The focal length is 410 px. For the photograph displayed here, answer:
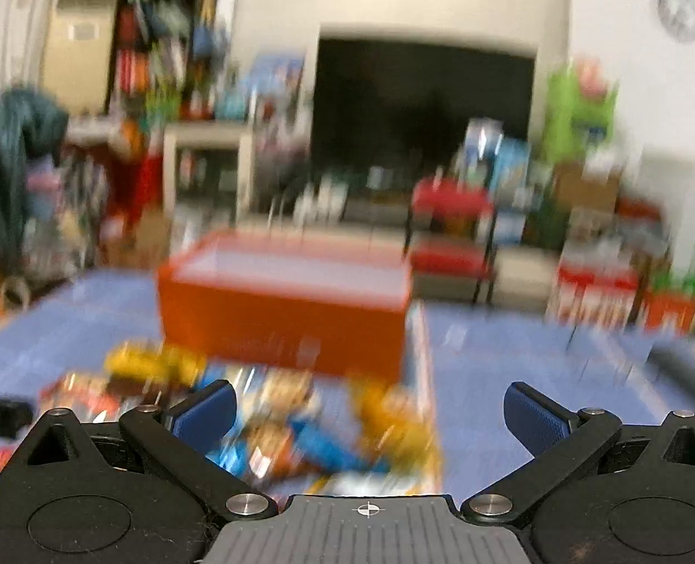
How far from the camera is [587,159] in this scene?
152.3 cm

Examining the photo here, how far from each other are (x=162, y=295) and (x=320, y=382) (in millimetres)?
204

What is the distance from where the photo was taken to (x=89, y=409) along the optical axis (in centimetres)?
27.9

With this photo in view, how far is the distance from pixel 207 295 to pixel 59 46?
7.899 feet

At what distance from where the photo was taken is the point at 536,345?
0.55 m

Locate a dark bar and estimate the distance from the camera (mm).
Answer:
(690, 370), 426 mm

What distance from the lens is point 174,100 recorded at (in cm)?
192.5

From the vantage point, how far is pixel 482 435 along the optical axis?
0.37m

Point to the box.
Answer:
(282,301)

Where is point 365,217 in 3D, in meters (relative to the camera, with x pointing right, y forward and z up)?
(0.072, 1.692, 0.266)

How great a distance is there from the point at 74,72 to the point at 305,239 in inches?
70.13

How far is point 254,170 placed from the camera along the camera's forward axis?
5.849 ft

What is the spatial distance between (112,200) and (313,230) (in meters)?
0.93

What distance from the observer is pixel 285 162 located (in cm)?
176.2

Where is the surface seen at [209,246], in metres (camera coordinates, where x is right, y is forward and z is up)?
(-0.195, 0.565, 0.050)

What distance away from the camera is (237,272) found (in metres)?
0.58

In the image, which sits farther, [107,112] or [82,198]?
[107,112]

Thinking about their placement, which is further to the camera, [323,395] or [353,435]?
[323,395]

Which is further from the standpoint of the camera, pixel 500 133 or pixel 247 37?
pixel 247 37
